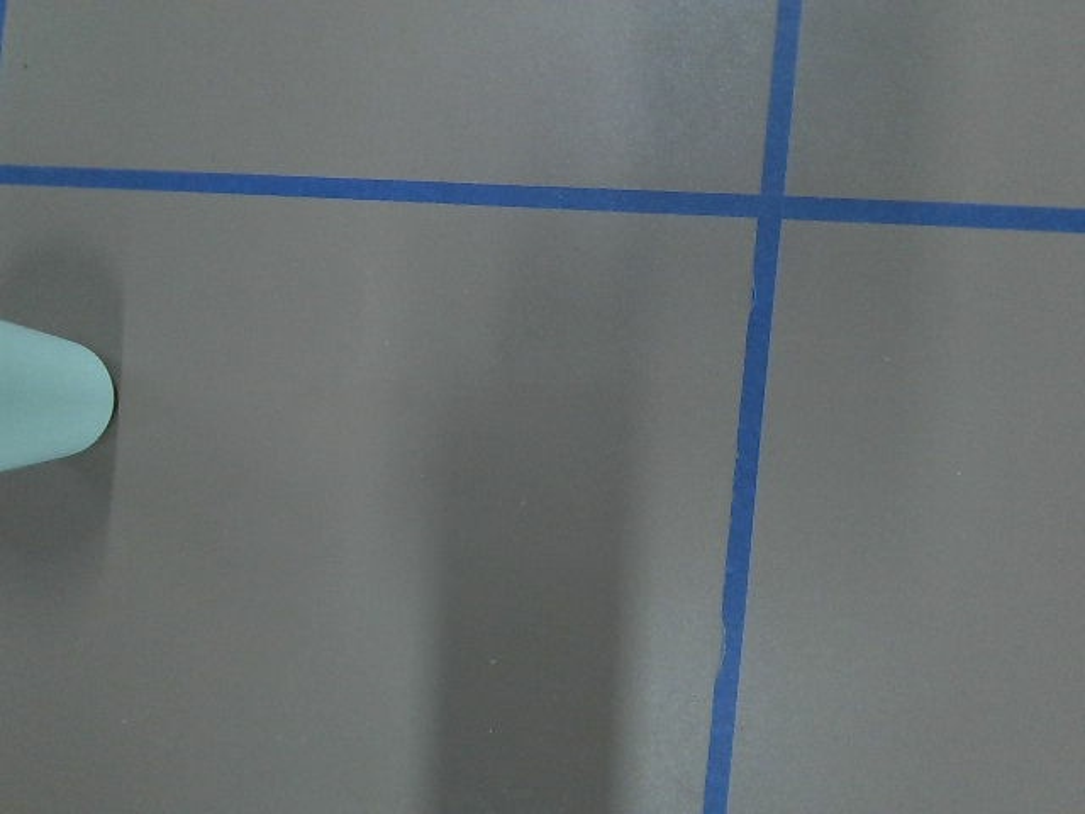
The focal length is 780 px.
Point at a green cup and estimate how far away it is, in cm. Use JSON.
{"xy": [55, 382], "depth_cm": 34.4}
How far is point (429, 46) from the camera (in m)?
0.37
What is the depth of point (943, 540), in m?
0.33
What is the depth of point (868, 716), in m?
0.33
